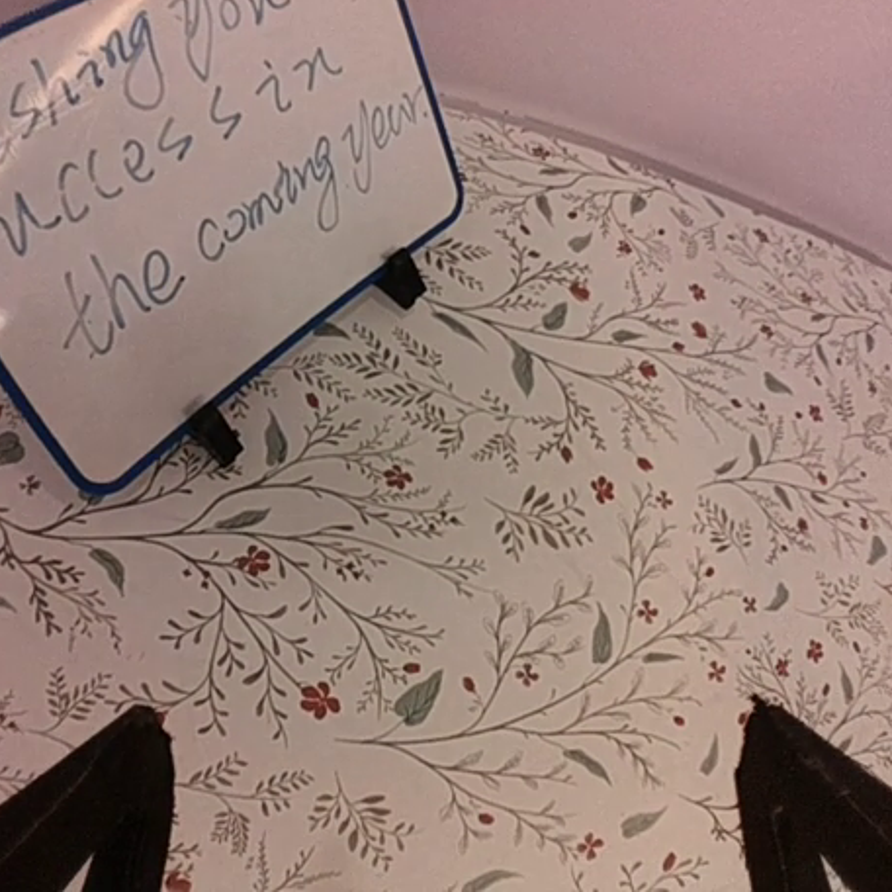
Compute the x-y correction (tool frame, no approach) needed to point the gripper at the whiteboard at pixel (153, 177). About 13.8 cm to the left and 6.8 cm up.
Compute the distance along the gripper's forward axis from the finger tips to the whiteboard. About 22.8 cm along the axis.
